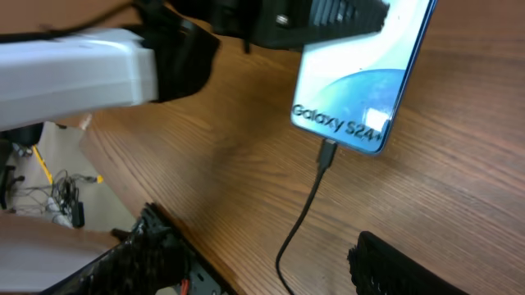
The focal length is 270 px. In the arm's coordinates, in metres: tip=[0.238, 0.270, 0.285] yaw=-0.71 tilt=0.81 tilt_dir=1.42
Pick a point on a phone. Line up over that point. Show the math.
Phone: pixel (356, 68)
Spot straight below the gripper: (371, 220)
Error right in the picture ≈ 0.026 m (measured parallel to the ground, though from here the point appears left of the landing spot)
Error up in the picture ≈ 0.102 m
Picture right, in the arm's axes = (cos(yaw), sin(yaw)) = (cos(-0.71), sin(-0.71)) = (0.758, -0.652)
Picture up, in the arm's axes = (-sin(yaw), cos(yaw)) = (0.652, 0.758)
Move = error right · picture right + error up · picture up = 0.026 · (0.758, -0.652) + 0.102 · (0.652, 0.758) = (0.086, 0.060) m
Target = tip + move = (0.238, 0.270) + (0.086, 0.060) = (0.324, 0.330) m
Distance to move = √(0.086² + 0.060²) = 0.105 m
Lined up before moving (within 0.02 m)? 0.105 ≥ 0.02, so no
